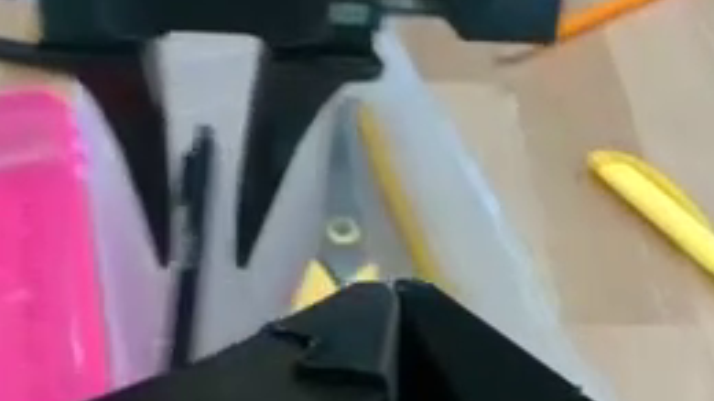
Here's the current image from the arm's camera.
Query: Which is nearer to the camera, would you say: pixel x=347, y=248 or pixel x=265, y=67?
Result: Pixel x=265, y=67
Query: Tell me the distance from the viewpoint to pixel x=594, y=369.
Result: 30.9 centimetres
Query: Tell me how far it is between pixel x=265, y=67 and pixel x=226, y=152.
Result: 13.2 centimetres
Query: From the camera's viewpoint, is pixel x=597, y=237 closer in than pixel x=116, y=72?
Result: Nope
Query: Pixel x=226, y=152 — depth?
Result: 36.7 centimetres
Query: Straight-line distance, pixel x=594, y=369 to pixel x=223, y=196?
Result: 15.0 centimetres
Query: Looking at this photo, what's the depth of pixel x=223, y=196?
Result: 34.8 centimetres
